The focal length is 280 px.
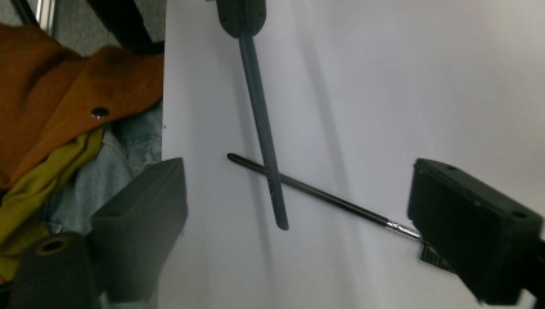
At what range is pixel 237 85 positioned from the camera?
214 millimetres

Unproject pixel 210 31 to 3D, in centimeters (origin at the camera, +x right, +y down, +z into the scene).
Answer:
(-5.1, -10.1, 23.0)

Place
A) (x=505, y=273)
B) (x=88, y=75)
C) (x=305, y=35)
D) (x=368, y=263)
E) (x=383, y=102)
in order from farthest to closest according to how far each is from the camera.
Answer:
(x=88, y=75) → (x=305, y=35) → (x=383, y=102) → (x=368, y=263) → (x=505, y=273)

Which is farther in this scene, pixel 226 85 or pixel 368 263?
pixel 226 85

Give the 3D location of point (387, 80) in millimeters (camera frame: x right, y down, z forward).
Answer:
(83, -52, 199)

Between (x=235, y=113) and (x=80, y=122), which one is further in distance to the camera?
(x=80, y=122)

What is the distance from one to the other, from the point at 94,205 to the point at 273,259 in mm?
178

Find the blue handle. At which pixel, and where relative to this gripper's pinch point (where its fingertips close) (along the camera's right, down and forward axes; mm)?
(260, 116), offset (-15, -26, 38)

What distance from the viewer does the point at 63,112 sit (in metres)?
0.255

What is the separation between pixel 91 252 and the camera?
0.063 metres

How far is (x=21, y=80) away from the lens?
27.4 cm

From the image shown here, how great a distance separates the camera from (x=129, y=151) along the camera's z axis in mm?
303

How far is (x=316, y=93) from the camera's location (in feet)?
0.669

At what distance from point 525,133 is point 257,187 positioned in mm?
177

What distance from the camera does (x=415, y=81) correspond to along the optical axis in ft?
0.643

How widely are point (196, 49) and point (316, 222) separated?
164mm

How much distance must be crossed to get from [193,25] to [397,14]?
163 mm

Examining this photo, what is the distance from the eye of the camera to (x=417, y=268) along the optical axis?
0.549 feet
